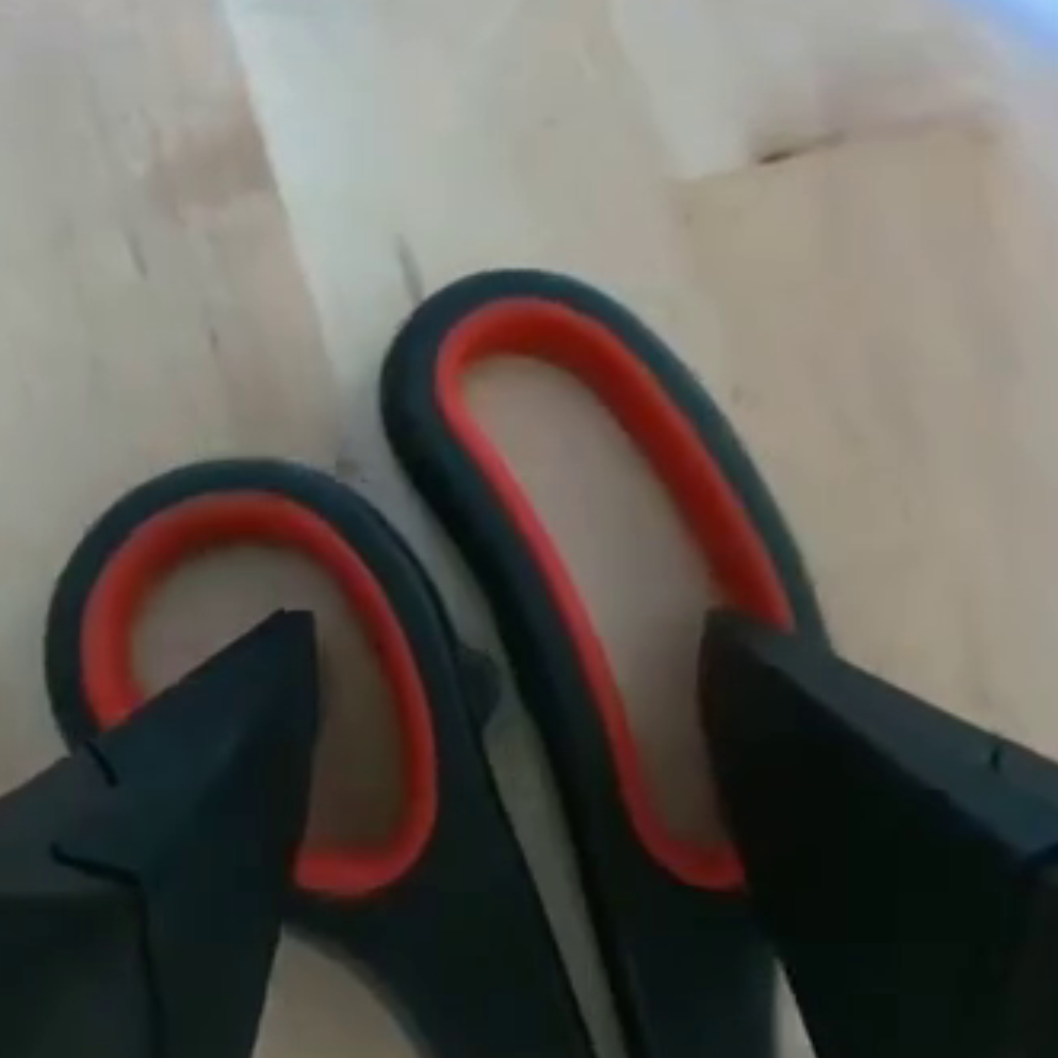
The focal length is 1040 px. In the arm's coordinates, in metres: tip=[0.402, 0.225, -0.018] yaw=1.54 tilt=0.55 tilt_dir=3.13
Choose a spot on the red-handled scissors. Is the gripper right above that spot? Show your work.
Red-handled scissors: pixel (503, 560)
Where the gripper would land: (537, 674)
Error right in the picture ~ -0.004 m
Error up in the picture ~ 0.011 m
Picture right, in the arm's axes = (cos(yaw), sin(yaw)) = (cos(1.54), sin(1.54)) = (0.031, 1.000)
Picture up, in the arm's axes = (-sin(yaw), cos(yaw)) = (-1.000, 0.031)
Move = error right * picture right + error up * picture up = -0.004 * (0.031, 1.000) + 0.011 * (-1.000, 0.031) = (-0.011, -0.004) m
Goal = tip + move = (0.402, 0.225) + (-0.011, -0.004) = (0.391, 0.221) m
Distance to move = sqrt((-0.011)**2 + (-0.004)**2) = 0.012 m
Lined up (within 0.02 m)? 0.012 < 0.02, so yes
